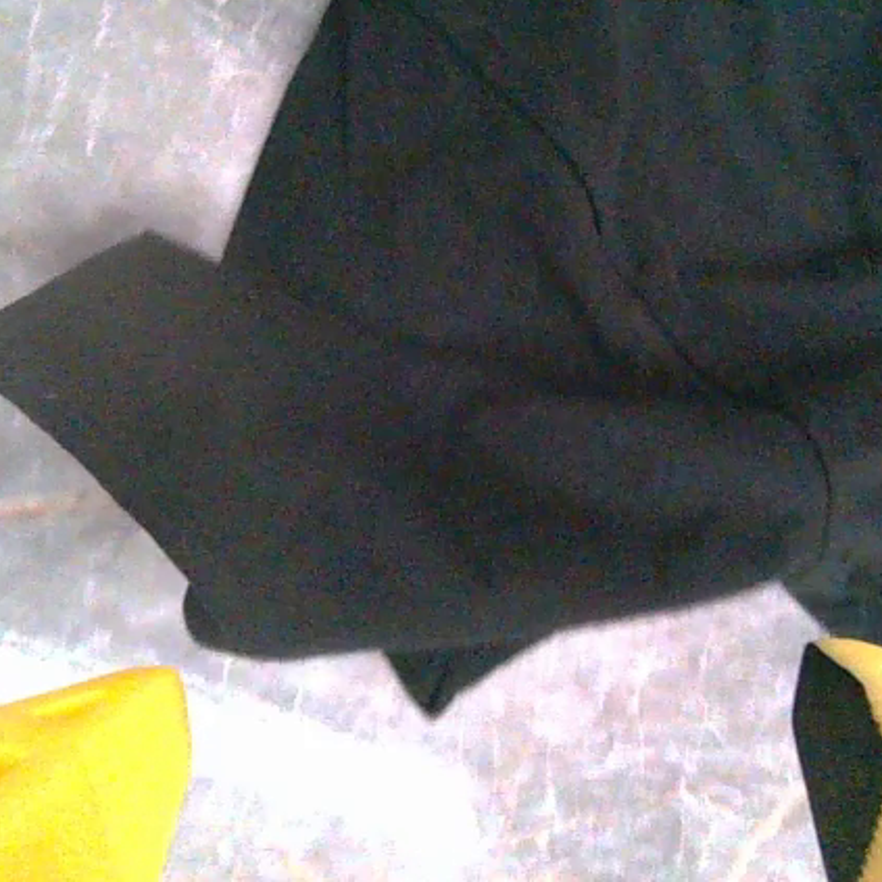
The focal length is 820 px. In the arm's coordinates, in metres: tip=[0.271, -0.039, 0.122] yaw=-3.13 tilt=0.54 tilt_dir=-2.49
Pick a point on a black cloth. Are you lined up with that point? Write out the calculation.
Black cloth: pixel (693, 240)
Where the gripper would land: (302, 488)
Offset right in the picture ≈ 0.116 m
Offset up in the picture ≈ 0.054 m
Picture right, in the arm's axes = (cos(yaw), sin(yaw)) = (cos(-3.13), sin(-3.13)) = (-1.000, -0.012)
Picture up, in the arm's axes = (-sin(yaw), cos(yaw)) = (0.012, -1.000)
Move = offset right * picture right + offset up * picture up = 0.116 * (-1.000, -0.012) + 0.054 * (0.012, -1.000) = (-0.115, -0.055) m
Goal = tip + move = (0.271, -0.039) + (-0.115, -0.055) = (0.156, -0.094) m
Length of the move = sqrt((-0.115)^2 + (-0.055)^2) = 0.127 m
Lined up (within 0.02 m)? 0.127 >= 0.02, so no
